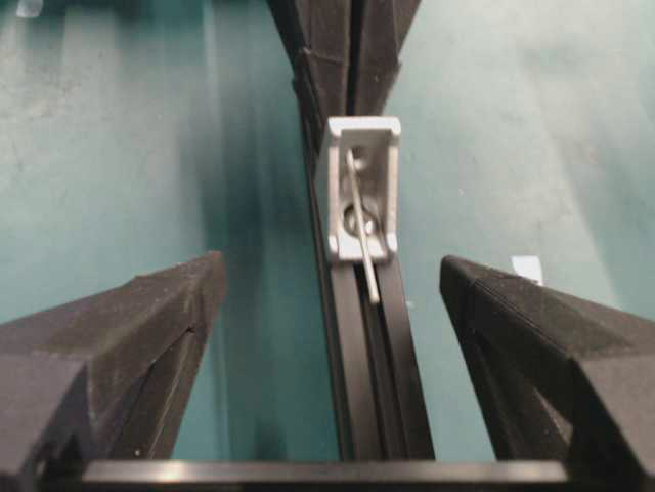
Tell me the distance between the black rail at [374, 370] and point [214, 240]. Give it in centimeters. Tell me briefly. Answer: roughly 7.7 centimetres
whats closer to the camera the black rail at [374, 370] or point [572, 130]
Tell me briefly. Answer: The black rail at [374, 370] is the nearer one.
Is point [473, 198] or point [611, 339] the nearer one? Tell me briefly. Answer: Point [611, 339] is in front.
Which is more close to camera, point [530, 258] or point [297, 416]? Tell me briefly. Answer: Point [297, 416] is in front.
